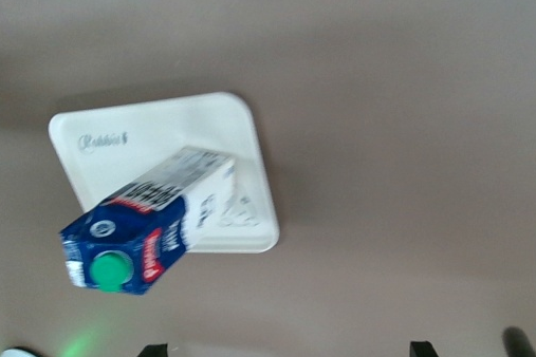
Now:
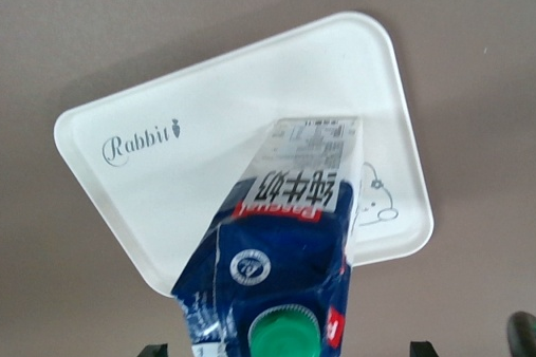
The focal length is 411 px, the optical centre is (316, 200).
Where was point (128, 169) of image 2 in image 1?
[93, 156]
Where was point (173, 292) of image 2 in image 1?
[61, 232]
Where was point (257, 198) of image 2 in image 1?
[127, 195]
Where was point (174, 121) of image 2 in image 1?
[124, 134]
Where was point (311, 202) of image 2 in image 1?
[152, 203]
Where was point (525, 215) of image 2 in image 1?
[340, 242]
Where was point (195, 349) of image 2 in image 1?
[66, 263]
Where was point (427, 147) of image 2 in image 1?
[277, 183]
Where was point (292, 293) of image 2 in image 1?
[116, 245]
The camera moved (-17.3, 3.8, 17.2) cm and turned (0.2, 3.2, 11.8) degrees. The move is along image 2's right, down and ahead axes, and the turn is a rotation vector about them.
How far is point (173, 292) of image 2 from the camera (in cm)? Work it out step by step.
Same point in image 1: (61, 232)
Lens distortion: small
Without the rotation = (61, 232) rotated by (-0.2, -3.2, -11.8) degrees = (41, 290)
Shift in x = 41 - 173 = -132 px
Pixels from centre = 41 - 316 = -275 px
Depth = (focal length * move right - pixels from centre * move ahead) / shift = (411 * (-17.3) - (-275) * 17.2) / (-132) = (-7110.3 - (-4730)) / (-132) = -2380.3 / (-132) = 18.0 cm
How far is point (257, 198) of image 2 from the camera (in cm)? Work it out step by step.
Same point in image 1: (127, 195)
Lens distortion: small
Without the rotation = (127, 195) rotated by (-0.2, -3.2, -11.8) degrees = (102, 239)
Shift in x = 102 - 257 = -155 px
Pixels from centre = 102 - 316 = -214 px
Depth = (focal length * move right - pixels from centre * move ahead) / shift = (411 * (-17.3) - (-214) * 17.2) / (-155) = (-7110.3 - (-3680.8)) / (-155) = -3429.5 / (-155) = 22.1 cm
